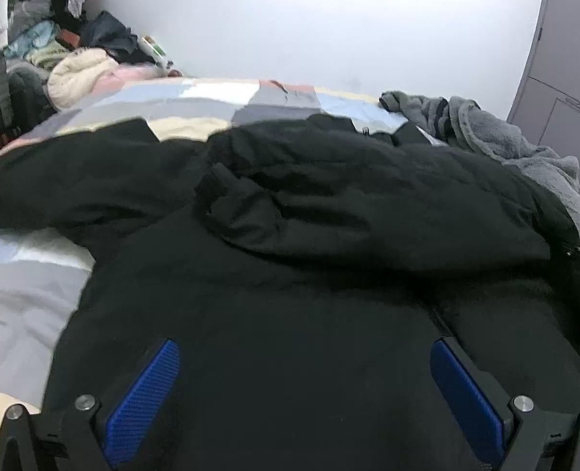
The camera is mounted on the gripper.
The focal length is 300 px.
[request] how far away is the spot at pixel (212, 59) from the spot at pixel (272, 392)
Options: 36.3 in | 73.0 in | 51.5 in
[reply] 73.0 in
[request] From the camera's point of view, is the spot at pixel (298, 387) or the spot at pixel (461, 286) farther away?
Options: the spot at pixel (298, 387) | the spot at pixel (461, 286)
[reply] the spot at pixel (461, 286)
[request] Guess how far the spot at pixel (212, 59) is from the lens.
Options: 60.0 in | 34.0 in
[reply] 60.0 in
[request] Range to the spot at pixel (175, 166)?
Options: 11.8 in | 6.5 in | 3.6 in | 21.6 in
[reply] 11.8 in
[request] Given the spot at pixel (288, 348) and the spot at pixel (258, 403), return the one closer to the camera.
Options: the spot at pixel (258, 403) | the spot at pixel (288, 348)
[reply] the spot at pixel (258, 403)
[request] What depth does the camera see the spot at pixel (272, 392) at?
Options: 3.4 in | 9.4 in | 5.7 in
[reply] 5.7 in
